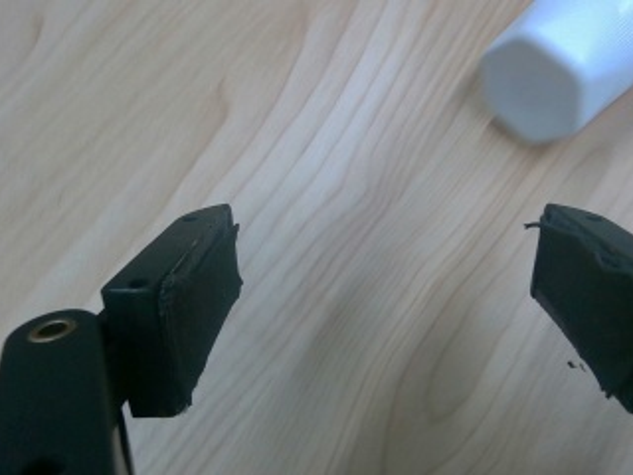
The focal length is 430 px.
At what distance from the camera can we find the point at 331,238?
0.142 metres

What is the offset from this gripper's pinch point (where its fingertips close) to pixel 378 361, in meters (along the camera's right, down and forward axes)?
(-0.002, 0.030, 0.016)

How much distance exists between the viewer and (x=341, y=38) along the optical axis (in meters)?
0.169

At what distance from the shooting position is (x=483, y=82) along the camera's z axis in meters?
0.139

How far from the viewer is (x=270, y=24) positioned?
0.178m

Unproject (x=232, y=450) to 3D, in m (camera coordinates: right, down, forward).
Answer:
(-0.024, 0.062, 0.126)

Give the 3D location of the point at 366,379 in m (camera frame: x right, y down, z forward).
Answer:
(0.015, 0.042, 0.126)

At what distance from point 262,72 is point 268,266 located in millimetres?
79

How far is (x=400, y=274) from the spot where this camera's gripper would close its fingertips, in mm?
25

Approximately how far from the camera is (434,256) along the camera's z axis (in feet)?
0.441

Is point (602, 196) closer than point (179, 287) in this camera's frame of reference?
No

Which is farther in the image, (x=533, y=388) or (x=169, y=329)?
(x=533, y=388)

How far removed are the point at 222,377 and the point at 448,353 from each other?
0.069 m

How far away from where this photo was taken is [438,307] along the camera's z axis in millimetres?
129

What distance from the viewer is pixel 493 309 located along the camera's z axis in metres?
0.126

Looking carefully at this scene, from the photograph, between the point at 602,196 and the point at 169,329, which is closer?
the point at 169,329

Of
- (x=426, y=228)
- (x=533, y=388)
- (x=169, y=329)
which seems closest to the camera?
(x=169, y=329)

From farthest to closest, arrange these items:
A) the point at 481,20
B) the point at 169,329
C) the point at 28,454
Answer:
1. the point at 481,20
2. the point at 169,329
3. the point at 28,454

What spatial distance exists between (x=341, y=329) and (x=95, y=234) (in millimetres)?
93

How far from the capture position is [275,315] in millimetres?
137

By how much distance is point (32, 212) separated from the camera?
16.5 cm

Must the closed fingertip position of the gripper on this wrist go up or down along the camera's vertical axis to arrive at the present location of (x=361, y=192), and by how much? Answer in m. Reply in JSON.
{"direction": "up", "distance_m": 0.022}

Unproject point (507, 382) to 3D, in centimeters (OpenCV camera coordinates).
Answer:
(5.5, 4.2, 11.9)

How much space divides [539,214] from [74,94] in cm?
18.4

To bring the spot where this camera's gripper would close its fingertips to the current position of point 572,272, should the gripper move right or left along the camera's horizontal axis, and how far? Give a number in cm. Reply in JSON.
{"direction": "right", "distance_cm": 3.2}

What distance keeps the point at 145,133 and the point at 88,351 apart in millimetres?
121

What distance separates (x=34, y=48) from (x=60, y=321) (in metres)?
0.172
